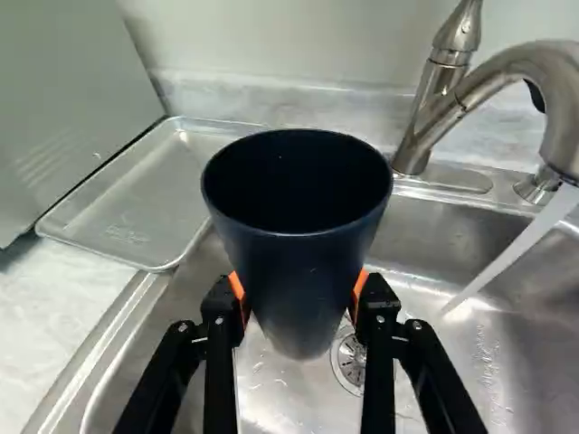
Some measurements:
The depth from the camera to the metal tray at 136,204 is 33.0 cm.
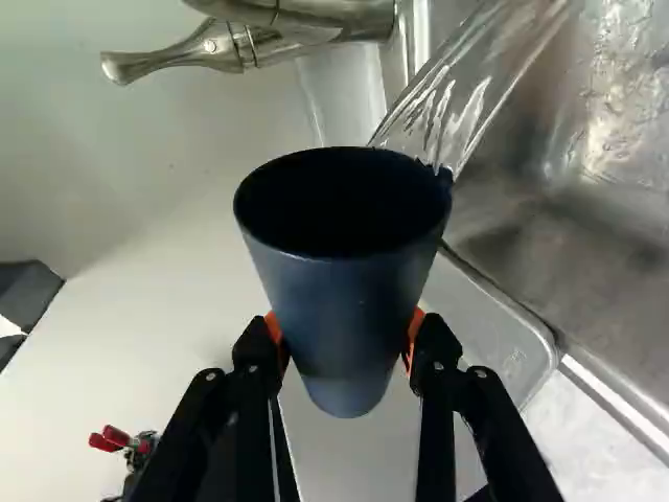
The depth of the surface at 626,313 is 22.4 cm.
